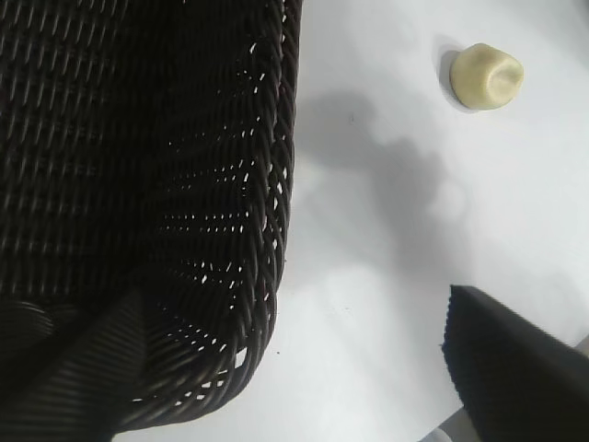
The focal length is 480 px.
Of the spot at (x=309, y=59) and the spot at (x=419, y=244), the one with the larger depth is the spot at (x=419, y=244).
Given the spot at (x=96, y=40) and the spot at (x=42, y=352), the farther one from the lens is the spot at (x=96, y=40).
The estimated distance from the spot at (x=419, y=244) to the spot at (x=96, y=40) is 0.27 m.
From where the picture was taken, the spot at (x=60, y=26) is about 0.25 m away.
